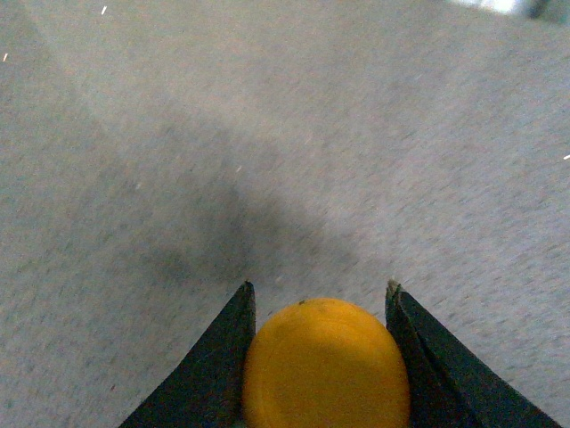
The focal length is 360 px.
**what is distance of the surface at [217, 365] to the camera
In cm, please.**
6.7

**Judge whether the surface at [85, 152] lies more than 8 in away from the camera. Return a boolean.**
true

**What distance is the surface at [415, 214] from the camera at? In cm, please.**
28.1

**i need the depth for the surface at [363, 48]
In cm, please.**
40.0

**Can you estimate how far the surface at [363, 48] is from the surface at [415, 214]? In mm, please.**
223

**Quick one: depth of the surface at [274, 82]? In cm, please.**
36.6

